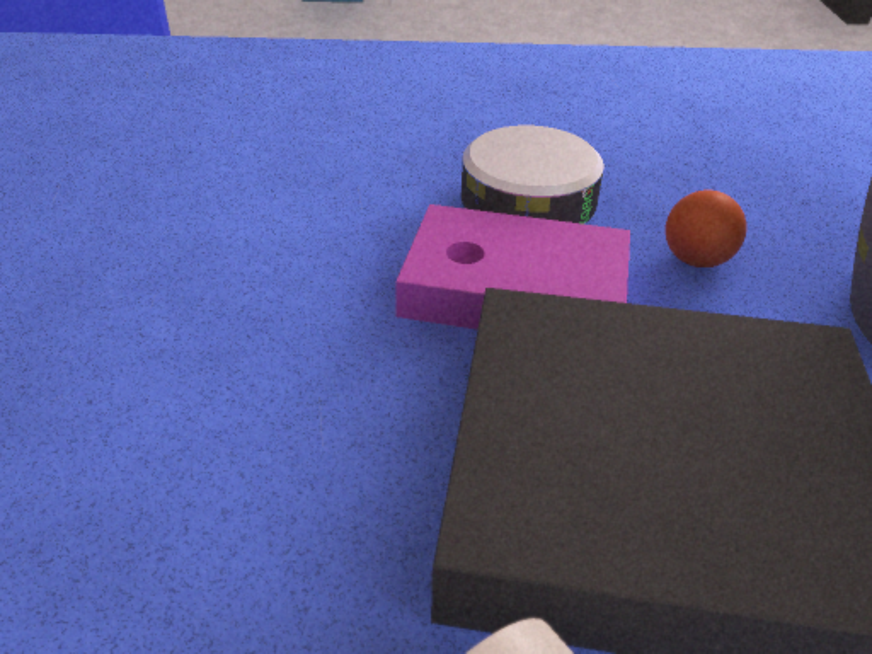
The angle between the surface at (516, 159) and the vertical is 90°.
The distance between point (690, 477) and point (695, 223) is 7.1 inches.
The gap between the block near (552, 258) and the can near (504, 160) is 0.4 inches.
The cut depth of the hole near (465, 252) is 0.4 inches.
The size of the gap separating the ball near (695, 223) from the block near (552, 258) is 0.9 inches.
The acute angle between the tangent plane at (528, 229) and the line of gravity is 90°.
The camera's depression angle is 40°.
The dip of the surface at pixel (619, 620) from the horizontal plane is 90°.
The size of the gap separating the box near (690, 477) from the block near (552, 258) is 0.3 inches.
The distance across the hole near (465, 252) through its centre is 0.8 inches.
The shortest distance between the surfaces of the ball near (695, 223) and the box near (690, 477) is 2.9 inches.
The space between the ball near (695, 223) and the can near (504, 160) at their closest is 1.8 inches.
